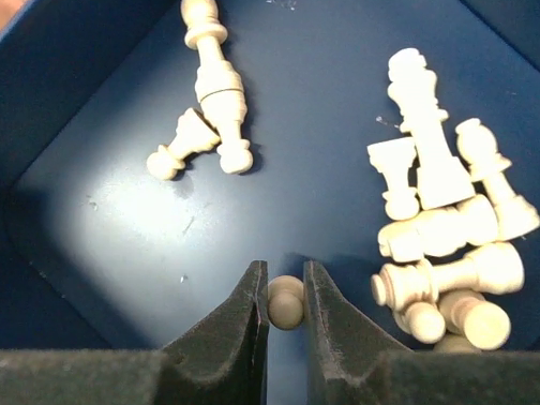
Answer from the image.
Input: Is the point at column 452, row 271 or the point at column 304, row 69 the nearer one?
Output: the point at column 452, row 271
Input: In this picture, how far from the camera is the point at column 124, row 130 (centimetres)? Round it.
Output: 18 cm
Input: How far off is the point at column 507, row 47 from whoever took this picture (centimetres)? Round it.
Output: 16 cm
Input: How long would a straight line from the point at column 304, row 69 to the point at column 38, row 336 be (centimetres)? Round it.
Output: 13 cm
